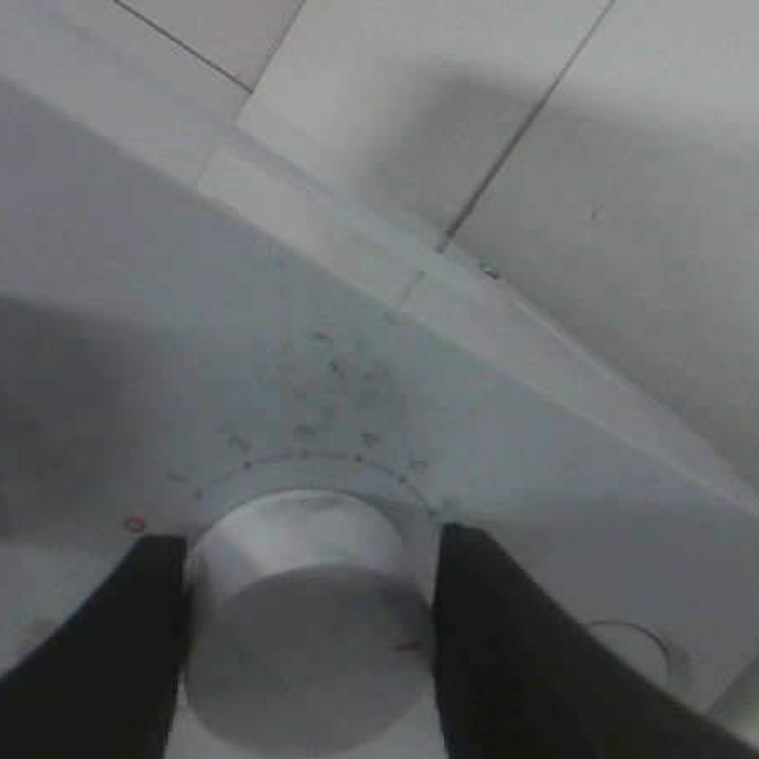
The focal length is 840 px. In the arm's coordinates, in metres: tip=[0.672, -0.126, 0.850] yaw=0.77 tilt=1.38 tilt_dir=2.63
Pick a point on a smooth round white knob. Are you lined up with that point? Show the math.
Smooth round white knob: at (304, 653)
Going straight down, the gripper lands at: (307, 592)
Gap right in the picture ≈ -0.001 m
Gap up in the picture ≈ -0.009 m
Picture right, in the arm's axes = (cos(yaw), sin(yaw)) = (cos(0.77), sin(0.77)) = (0.718, 0.696)
Picture up, in the arm's axes = (-sin(yaw), cos(yaw)) = (-0.696, 0.718)
Move = gap right × picture right + gap up × picture up = -0.001 × (0.718, 0.696) + (-0.009) × (-0.696, 0.718) = (0.006, -0.007) m
Target = tip + move = (0.672, -0.126) + (0.006, -0.007) = (0.678, -0.133) m
Length of the move = √(0.006² + (-0.007)²) = 0.009 m
Lined up (within 0.02 m)? 0.009 < 0.02, so yes
